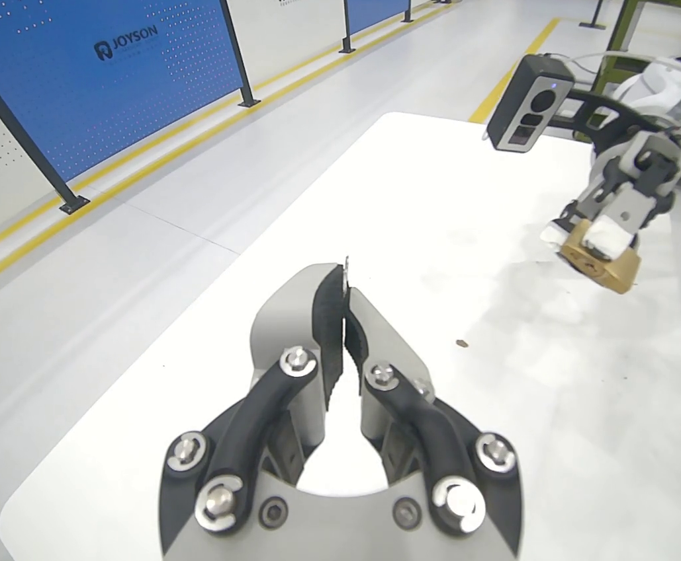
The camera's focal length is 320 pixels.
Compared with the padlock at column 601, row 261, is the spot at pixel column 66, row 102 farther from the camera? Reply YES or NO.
YES.
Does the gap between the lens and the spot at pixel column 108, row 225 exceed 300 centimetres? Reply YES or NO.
NO.
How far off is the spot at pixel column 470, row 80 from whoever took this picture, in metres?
Around 2.56 metres.
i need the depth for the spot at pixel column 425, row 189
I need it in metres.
Looks like 0.57 metres.
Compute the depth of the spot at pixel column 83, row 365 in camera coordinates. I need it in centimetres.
It's roughly 112 centimetres from the lens.
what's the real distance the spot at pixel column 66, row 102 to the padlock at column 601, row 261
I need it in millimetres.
Looks like 2249 millimetres.
